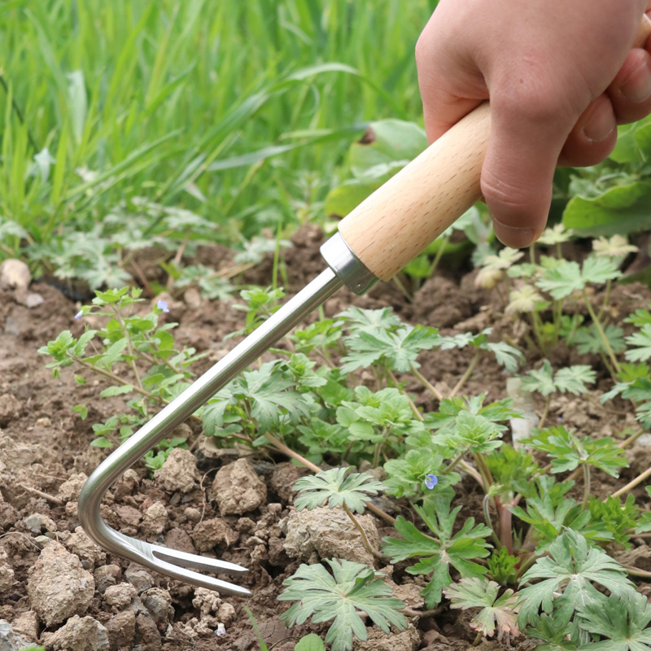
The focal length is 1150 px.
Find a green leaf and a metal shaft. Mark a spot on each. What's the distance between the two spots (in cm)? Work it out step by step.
Green leaf: at (569, 578), depth ≈ 40.9 cm
Metal shaft: at (193, 403), depth ≈ 41.7 cm
Difference in the image plane ≈ 14.8 cm
Depth difference = 41.7 − 40.9 = 0.8 cm
Distance = √(difference in the image plane² + depth difference²) = √(14.8² + 0.8²) = 14.8 cm
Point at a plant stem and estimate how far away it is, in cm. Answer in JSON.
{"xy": [320, 469], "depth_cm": 46.2}
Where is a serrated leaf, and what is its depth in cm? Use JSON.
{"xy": [439, 547], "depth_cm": 43.6}
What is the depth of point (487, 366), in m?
0.604
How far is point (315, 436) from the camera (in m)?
0.489
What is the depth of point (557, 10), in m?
0.365
